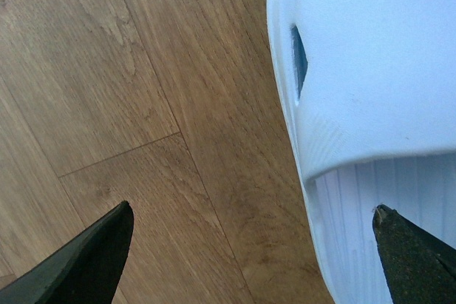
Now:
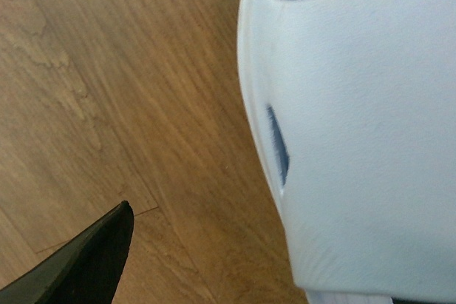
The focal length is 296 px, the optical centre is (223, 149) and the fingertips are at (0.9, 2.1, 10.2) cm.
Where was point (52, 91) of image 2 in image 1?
[96, 16]
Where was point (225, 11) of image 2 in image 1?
out of view
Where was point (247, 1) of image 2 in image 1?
out of view
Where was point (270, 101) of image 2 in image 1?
[295, 20]
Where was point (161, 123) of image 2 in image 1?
[193, 50]
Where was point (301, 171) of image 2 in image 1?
[318, 69]
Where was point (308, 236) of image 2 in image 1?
[319, 124]
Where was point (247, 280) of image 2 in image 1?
[253, 207]
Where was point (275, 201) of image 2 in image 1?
[287, 125]
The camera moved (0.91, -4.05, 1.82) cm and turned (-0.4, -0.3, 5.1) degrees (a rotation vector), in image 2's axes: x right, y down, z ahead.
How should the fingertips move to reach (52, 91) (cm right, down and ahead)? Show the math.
Match in image 1: (96, 16)
Lens distortion: small
With the camera's turn undone = (96, 16) rotated by (0.4, 0.3, -5.1) degrees = (86, 26)
Shift in y = 26 - 91 = -65 px
Pixels from centre = 26 - 149 = -123 px
Depth = (focal length * move down - pixels from centre * move ahead) / shift = (296 * (-4.05) - (-123) * 1.82) / (-65) = (-1198.8 - (-223.86)) / (-65) = -974.94 / (-65) = 15.0 cm
Right of the camera = (x - centre x) * depth / focal length = (52 - 223) * 15.0 / 296 = -8.7 cm
Down from the camera = (y - centre y) * depth / focal length = (91 - 149) * 15.0 / 296 = -2.9 cm
From the fingertips = (right, down, depth) - fingertips = (-8.7, -2.9, 15.0) - (0.9, 2.1, 10.2) = (-9.6, -5.0, 4.8) cm
Would closing now pinch that exact spot? no
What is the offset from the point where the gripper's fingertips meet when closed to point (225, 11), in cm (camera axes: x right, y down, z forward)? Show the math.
Match in image 1: out of view, so can't triangulate
Estimated depth ≈ 11.5 cm
Right of the camera = (x - centre x) * depth / focal length = (225 - 223) * 11.5 / 296 = 0.1 cm
Down from the camera = (y - centre y) * depth / focal length = (11 - 149) * 11.5 / 296 = -5.4 cm
From the fingertips = (right, down, depth) - fingertips = (0.1, -5.4, 11.5) - (0.9, 2.1, 10.2) = (-0.8, -7.5, 1.3) cm
Would closing now pinch that exact spot? no
